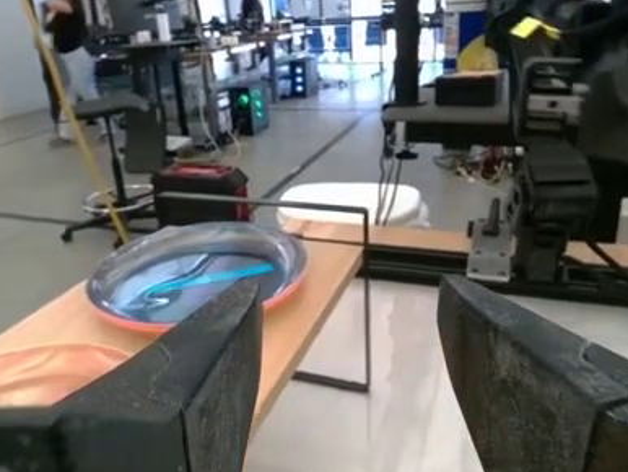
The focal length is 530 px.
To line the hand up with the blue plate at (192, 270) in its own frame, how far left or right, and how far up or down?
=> left by 9.5 centimeters, down by 11.9 centimeters
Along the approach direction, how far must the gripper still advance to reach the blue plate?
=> ~26.4 centimeters
